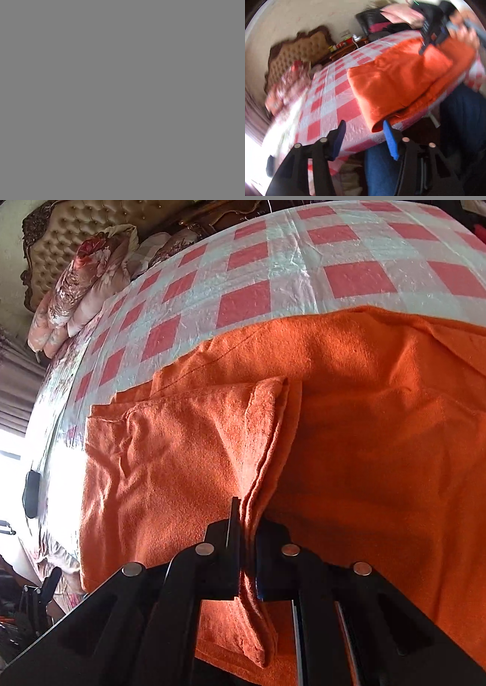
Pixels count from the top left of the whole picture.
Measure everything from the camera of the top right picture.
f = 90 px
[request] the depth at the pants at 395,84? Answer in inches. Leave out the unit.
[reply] 6.8
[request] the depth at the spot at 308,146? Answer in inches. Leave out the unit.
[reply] 2.7
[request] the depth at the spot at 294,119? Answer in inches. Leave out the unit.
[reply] 22.8
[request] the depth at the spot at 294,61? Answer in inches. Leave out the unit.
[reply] 47.7
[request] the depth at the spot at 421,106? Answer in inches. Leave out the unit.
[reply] 5.2
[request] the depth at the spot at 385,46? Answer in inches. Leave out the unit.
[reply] 15.5
